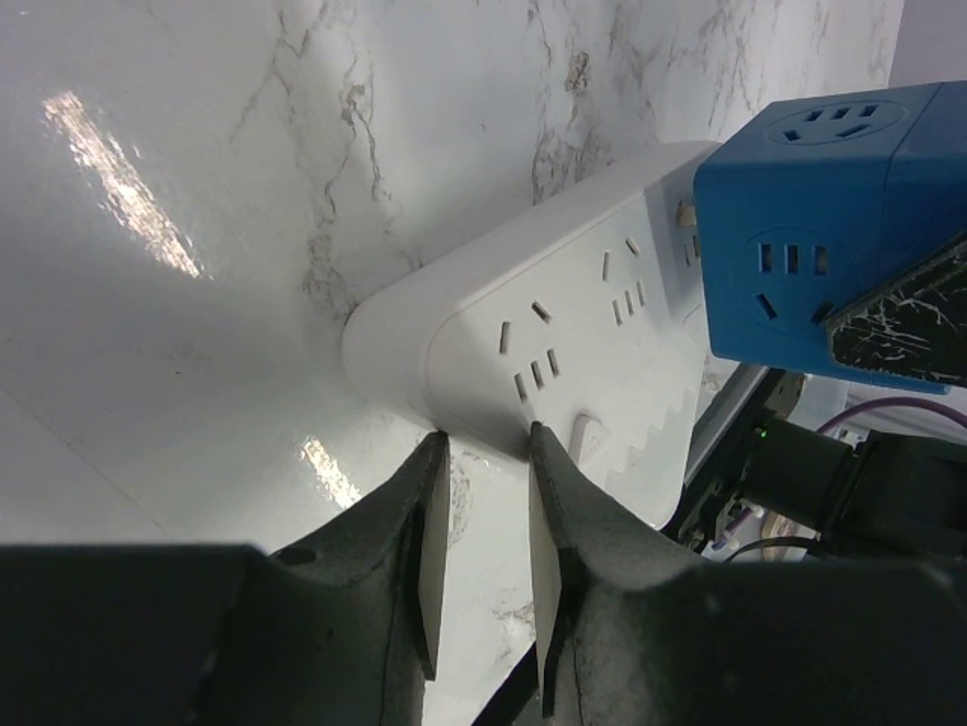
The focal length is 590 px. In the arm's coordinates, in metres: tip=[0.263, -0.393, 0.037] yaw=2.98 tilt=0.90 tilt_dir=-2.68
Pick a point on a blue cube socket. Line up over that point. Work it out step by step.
Blue cube socket: at (834, 192)
Going straight down, the gripper lands at: (485, 439)
Error right in the image ~ 0.057 m
Error up in the image ~ 0.060 m
Image right, in the arm's axes = (cos(yaw), sin(yaw)) = (cos(2.98), sin(2.98)) = (-0.987, 0.161)
Image up, in the arm's axes = (-sin(yaw), cos(yaw)) = (-0.161, -0.987)
Move = error right * image right + error up * image up = 0.057 * (-0.987, 0.161) + 0.060 * (-0.161, -0.987) = (-0.066, -0.050) m
New position = tip + move = (0.263, -0.393) + (-0.066, -0.050) = (0.197, -0.443) m
Length of the move = sqrt((-0.066)**2 + (-0.050)**2) = 0.083 m
Lined up to begin with (within 0.02 m)? 0.083 >= 0.02, so no
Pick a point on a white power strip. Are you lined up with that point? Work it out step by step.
White power strip: at (562, 321)
Going straight down, the gripper lands at: (485, 439)
Error right in the image ~ 0.024 m
Error up in the image ~ 0.027 m
Image right, in the arm's axes = (cos(yaw), sin(yaw)) = (cos(2.98), sin(2.98)) = (-0.987, 0.161)
Image up, in the arm's axes = (-sin(yaw), cos(yaw)) = (-0.161, -0.987)
Move = error right * image right + error up * image up = 0.024 * (-0.987, 0.161) + 0.027 * (-0.161, -0.987) = (-0.028, -0.023) m
New position = tip + move = (0.263, -0.393) + (-0.028, -0.023) = (0.235, -0.416) m
Length of the move = sqrt((-0.028)**2 + (-0.023)**2) = 0.036 m
Lined up (within 0.02 m)? 0.036 >= 0.02, so no
